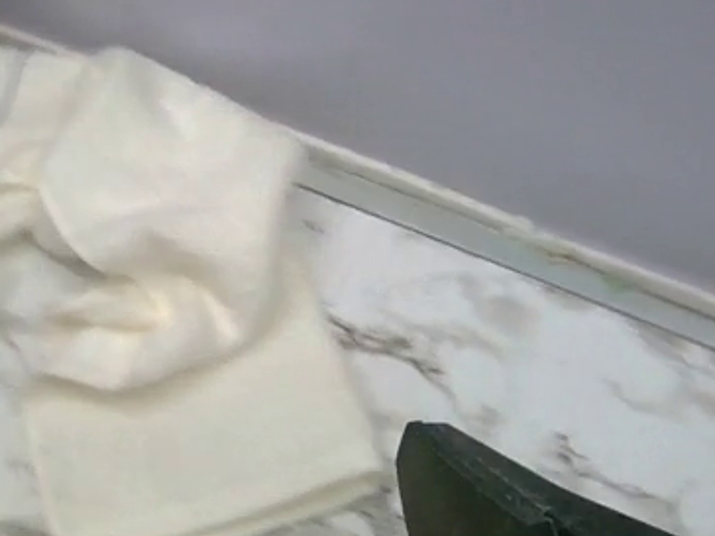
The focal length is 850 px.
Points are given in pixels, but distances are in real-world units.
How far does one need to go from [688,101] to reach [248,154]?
217 millimetres

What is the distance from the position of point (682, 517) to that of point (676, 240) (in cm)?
13.0

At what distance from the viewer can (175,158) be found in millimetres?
463

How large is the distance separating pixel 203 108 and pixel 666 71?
23.5 cm

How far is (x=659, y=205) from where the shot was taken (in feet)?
1.411

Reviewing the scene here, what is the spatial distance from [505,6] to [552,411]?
7.33 inches

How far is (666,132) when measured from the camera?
398 mm

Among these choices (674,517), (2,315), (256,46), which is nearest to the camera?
(674,517)

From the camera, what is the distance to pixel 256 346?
1.419ft

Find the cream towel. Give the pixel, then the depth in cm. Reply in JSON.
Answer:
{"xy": [173, 313], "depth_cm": 43.7}

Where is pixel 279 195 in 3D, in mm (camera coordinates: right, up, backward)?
(-45, 40, -481)

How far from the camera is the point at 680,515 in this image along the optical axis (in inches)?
15.91

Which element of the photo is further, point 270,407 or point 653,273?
point 653,273

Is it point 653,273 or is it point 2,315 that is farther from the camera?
point 653,273

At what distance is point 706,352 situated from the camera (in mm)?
457

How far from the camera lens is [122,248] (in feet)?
1.427

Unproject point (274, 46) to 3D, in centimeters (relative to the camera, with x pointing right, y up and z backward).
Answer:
(-4.5, 11.5, -45.3)

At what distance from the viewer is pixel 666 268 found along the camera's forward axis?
0.460 metres
